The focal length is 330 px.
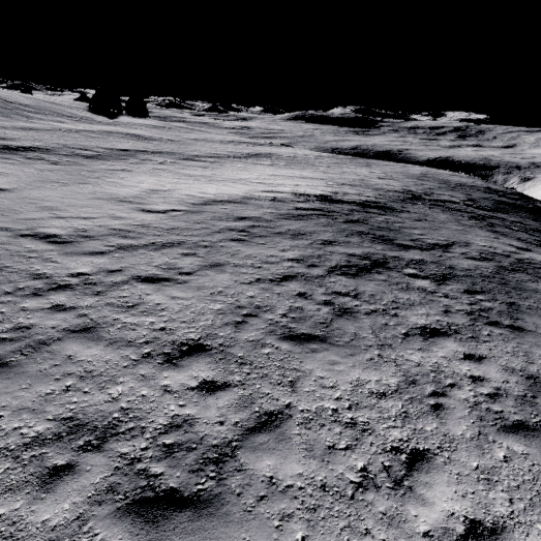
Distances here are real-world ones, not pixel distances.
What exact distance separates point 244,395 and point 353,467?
1.95m

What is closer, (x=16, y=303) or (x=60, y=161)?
(x=16, y=303)

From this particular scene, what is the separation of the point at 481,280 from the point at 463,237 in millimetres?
6268

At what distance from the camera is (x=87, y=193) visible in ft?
52.7

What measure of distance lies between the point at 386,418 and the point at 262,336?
2.84 m

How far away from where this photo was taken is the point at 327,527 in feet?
12.4

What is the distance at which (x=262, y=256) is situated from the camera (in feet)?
36.2

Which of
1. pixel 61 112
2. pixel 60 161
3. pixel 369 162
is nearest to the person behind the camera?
pixel 60 161

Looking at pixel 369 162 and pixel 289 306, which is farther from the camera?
pixel 369 162

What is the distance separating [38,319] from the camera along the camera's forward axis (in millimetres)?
6756

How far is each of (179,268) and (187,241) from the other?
221cm

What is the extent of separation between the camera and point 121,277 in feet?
28.6

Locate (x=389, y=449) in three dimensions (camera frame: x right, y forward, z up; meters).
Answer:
(1.77, 4.85, -2.67)

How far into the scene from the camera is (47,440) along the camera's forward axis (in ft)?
14.3

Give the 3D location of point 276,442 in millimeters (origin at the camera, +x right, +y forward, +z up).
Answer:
(89, 4719, -2496)

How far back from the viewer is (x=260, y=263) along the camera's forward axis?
34.4 feet

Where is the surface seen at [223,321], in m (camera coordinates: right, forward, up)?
(-1.04, 7.35, -1.14)

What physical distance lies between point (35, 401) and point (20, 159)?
2260 cm

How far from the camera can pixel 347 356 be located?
22.4 feet

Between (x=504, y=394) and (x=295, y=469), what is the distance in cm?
460

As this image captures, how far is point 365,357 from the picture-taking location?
6867mm

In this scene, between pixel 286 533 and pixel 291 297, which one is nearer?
pixel 286 533

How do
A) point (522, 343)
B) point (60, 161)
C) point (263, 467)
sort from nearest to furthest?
point (263, 467), point (522, 343), point (60, 161)
